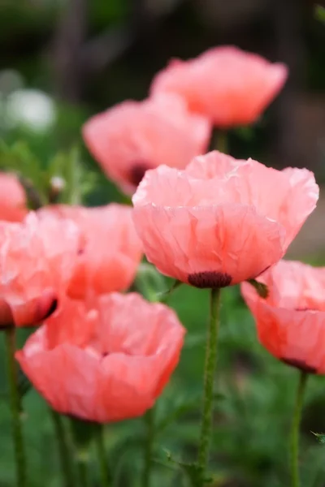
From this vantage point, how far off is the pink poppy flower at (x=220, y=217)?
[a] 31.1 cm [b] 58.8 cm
b
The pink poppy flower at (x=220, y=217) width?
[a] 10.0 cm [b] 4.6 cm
a
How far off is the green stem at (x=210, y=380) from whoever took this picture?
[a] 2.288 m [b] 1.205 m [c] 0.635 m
c
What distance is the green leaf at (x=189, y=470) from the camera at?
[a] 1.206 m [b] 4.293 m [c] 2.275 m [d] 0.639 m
d
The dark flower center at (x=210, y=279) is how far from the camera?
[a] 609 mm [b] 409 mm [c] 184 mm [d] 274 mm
a
